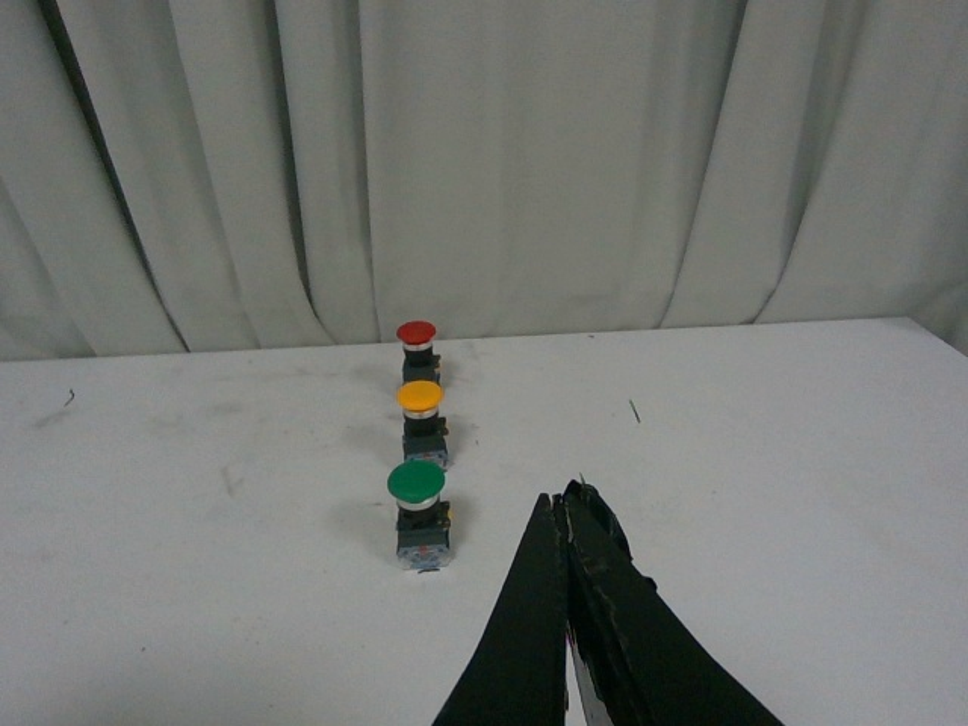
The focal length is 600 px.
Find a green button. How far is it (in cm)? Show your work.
Pixel: (415, 483)
Edge pixels: (387, 481), (443, 481)
Size in the image = 443 - 387 = 56 px
True size ~ 3.8 cm
Depth = focal length * true size / size in the image = 600 * 3.8 / 56 = 40.7 cm
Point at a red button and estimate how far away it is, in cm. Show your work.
Pixel: (418, 331)
Edge pixels: (397, 332), (434, 332)
Size in the image = 434 - 397 = 37 px
True size ~ 3.7 cm
Depth = focal length * true size / size in the image = 600 * 3.7 / 37 = 60.0 cm
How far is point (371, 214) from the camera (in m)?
0.612
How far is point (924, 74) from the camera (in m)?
0.558
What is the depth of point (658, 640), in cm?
6.7
